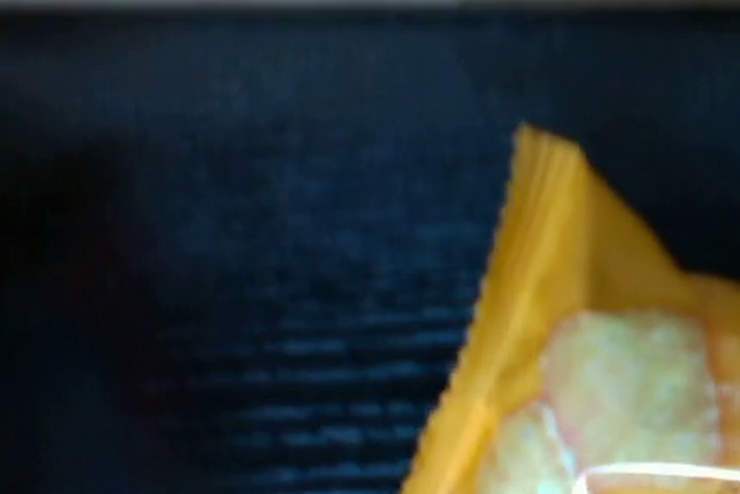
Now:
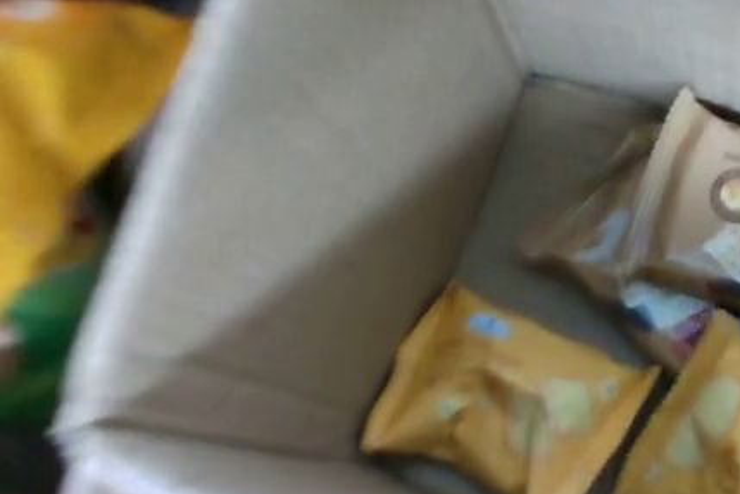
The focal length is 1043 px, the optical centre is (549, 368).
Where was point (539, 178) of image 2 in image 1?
out of view
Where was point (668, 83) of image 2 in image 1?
out of view
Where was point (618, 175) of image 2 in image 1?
out of view
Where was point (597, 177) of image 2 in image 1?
out of view
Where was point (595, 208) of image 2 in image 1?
out of view
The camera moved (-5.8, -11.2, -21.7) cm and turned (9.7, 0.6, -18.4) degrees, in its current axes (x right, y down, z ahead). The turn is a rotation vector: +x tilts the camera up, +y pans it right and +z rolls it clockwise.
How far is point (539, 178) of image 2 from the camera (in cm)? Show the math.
In image 1: out of view, so can't triangulate
Depth ≈ 41.7 cm
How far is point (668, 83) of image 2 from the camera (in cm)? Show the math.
In image 1: out of view, so can't triangulate
Depth ≈ 38.3 cm
